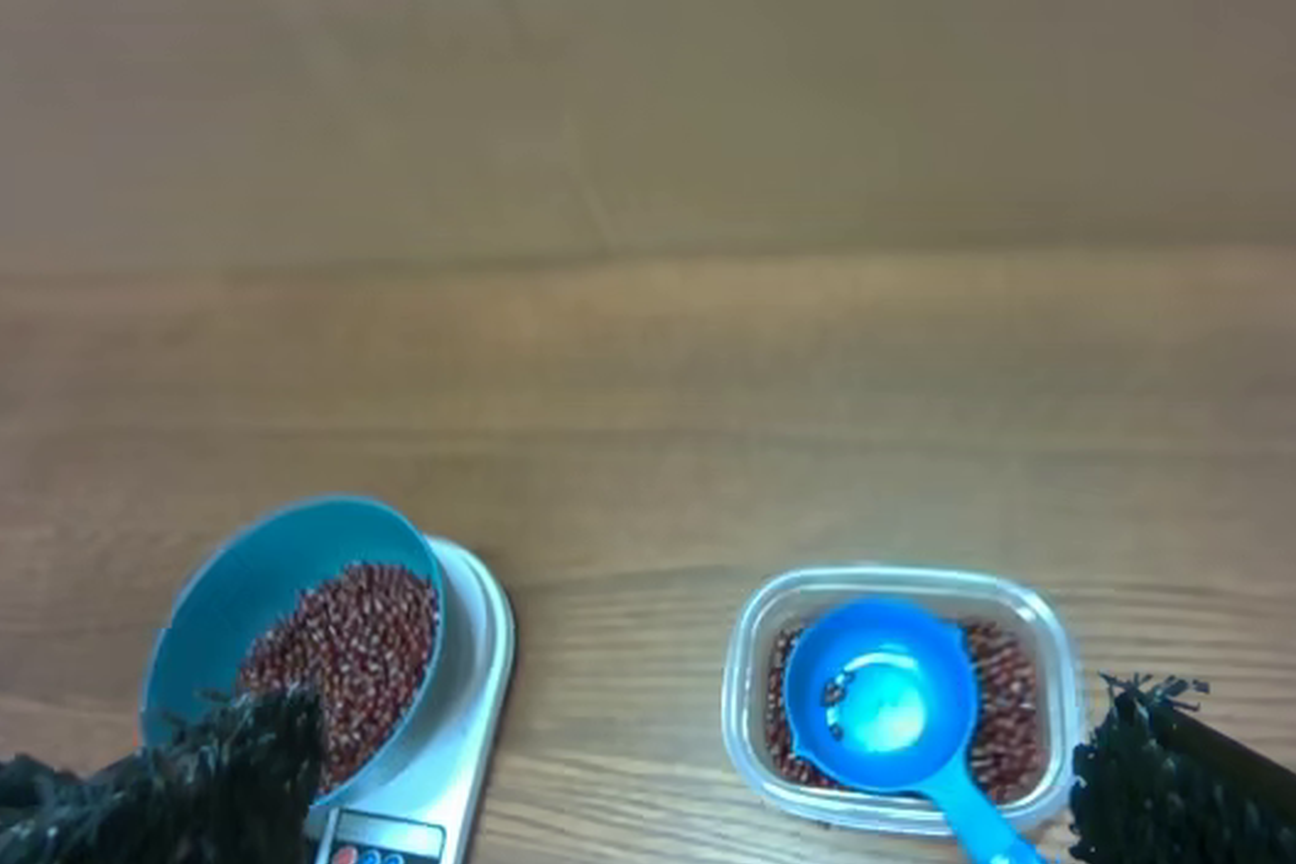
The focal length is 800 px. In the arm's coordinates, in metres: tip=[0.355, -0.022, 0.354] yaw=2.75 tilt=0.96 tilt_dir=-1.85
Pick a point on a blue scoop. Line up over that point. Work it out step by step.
Blue scoop: pixel (882, 700)
Going straight down, the gripper lands at: (831, 859)
Error right in the image ≈ 0.032 m
Error up in the image ≈ 0.070 m
Image right, in the arm's axes = (cos(yaw), sin(yaw)) = (cos(2.75), sin(2.75)) = (-0.924, 0.382)
Image up, in the arm's axes = (-sin(yaw), cos(yaw)) = (-0.382, -0.924)
Move = error right · image right + error up · image up = 0.032 · (-0.924, 0.382) + 0.070 · (-0.382, -0.924) = (-0.056, -0.052) m
Goal = tip + move = (0.355, -0.022) + (-0.056, -0.052) = (0.299, -0.074) m
Length of the move = √((-0.056)² + (-0.052)²) = 0.076 m
Lined up before the move (within 0.02 m)? 0.076 ≥ 0.02, so no
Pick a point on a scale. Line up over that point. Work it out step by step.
Scale: pixel (386, 838)
Going straight down, the gripper lands at: (831, 859)
Error right in the image ≈ -0.237 m
Error up in the image ≈ 0.009 m
Image right, in the arm's axes = (cos(yaw), sin(yaw)) = (cos(2.75), sin(2.75)) = (-0.924, 0.382)
Image up, in the arm's axes = (-sin(yaw), cos(yaw)) = (-0.382, -0.924)
Move = error right · image right + error up · image up = -0.237 · (-0.924, 0.382) + 0.009 · (-0.382, -0.924) = (0.216, -0.099) m
Goal = tip + move = (0.355, -0.022) + (0.216, -0.099) = (0.571, -0.121) m
Length of the move = √(0.216² + (-0.099)²) = 0.238 m
Lined up before the move (within 0.02 m)? 0.238 ≥ 0.02, so no
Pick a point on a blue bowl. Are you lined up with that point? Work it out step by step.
Blue bowl: pixel (320, 536)
Going straight down, the gripper lands at: (831, 859)
Error right in the image ≈ -0.279 m
Error up in the image ≈ 0.163 m
Image right, in the arm's axes = (cos(yaw), sin(yaw)) = (cos(2.75), sin(2.75)) = (-0.924, 0.382)
Image up, in the arm's axes = (-sin(yaw), cos(yaw)) = (-0.382, -0.924)
Move = error right · image right + error up · image up = -0.279 · (-0.924, 0.382) + 0.163 · (-0.382, -0.924) = (0.196, -0.257) m
Goal = tip + move = (0.355, -0.022) + (0.196, -0.257) = (0.551, -0.279) m
Length of the move = √(0.196² + (-0.257)²) = 0.323 m
Lined up (within 0.02 m)? 0.323 ≥ 0.02, so no
